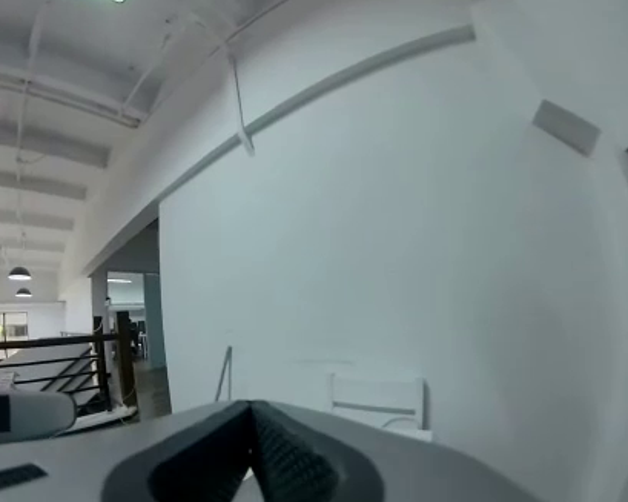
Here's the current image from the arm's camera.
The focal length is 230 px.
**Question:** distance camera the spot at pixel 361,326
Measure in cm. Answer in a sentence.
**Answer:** The z-distance from the camera to the spot at pixel 361,326 is 84.1 cm.

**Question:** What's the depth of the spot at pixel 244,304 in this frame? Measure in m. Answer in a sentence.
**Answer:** Along the camera's viewing axis, the spot at pixel 244,304 is 1.090 m out.

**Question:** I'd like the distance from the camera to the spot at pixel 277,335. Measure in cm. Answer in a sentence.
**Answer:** The distance from the camera to the spot at pixel 277,335 is 98.5 cm.

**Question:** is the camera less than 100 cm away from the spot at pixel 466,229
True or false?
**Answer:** true

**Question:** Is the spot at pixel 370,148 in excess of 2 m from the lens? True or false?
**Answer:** false

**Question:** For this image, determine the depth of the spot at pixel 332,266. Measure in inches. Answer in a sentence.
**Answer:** Relative to the camera, the spot at pixel 332,266 sits at a depth of 36.6 in.

